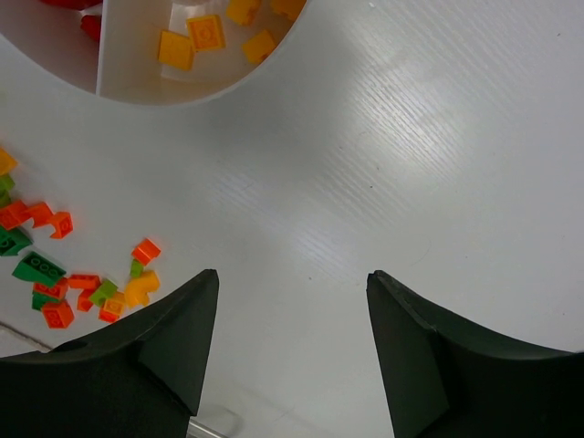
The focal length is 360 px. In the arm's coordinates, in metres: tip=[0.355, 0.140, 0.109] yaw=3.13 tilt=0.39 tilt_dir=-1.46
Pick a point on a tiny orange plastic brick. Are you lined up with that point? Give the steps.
Tiny orange plastic brick: pixel (205, 29)
Spot straight below the gripper: (301, 174)
Error right in the image ~ -0.049 m
Error up in the image ~ 0.093 m
Image right, in the arm's axes = (cos(yaw), sin(yaw)) = (cos(3.13), sin(3.13)) = (-1.000, 0.012)
Image up, in the arm's axes = (-sin(yaw), cos(yaw)) = (-0.012, -1.000)
Move = error right * image right + error up * image up = -0.049 * (-1.000, 0.012) + 0.093 * (-0.012, -1.000) = (0.048, -0.094) m
New position = tip + move = (0.355, 0.140) + (0.048, -0.094) = (0.403, 0.046) m
Length of the move = sqrt(0.048**2 + (-0.094)**2) = 0.106 m
Lined up (within 0.02 m)? 0.106 >= 0.02, so no
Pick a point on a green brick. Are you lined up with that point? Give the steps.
Green brick: pixel (35, 269)
Spot straight below the gripper: (301, 174)
Error right in the image ~ -0.218 m
Error up in the image ~ -0.080 m
Image right, in the arm's axes = (cos(yaw), sin(yaw)) = (cos(3.13), sin(3.13)) = (-1.000, 0.012)
Image up, in the arm's axes = (-sin(yaw), cos(yaw)) = (-0.012, -1.000)
Move = error right * image right + error up * image up = -0.218 * (-1.000, 0.012) + (-0.080) * (-0.012, -1.000) = (0.219, 0.077) m
New position = tip + move = (0.355, 0.140) + (0.219, 0.077) = (0.574, 0.217) m
Length of the move = sqrt(0.219**2 + 0.077**2) = 0.232 m
Lined up (within 0.02 m)? 0.232 >= 0.02, so no
